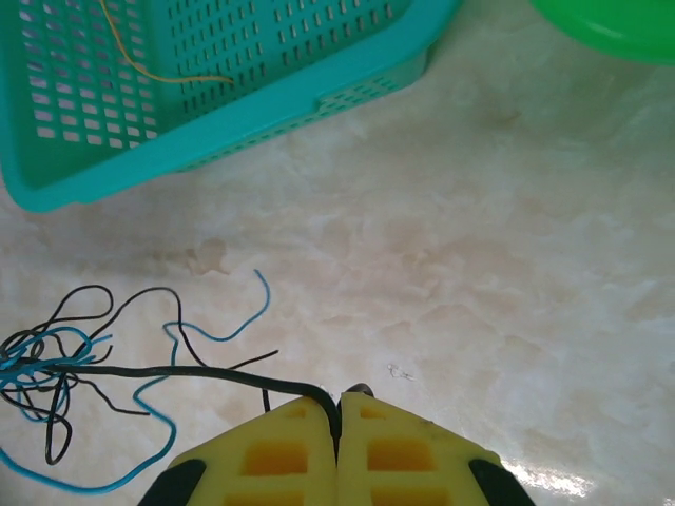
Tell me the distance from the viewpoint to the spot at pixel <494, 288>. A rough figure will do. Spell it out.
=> Twenty-two centimetres.
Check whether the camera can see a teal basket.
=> Yes.
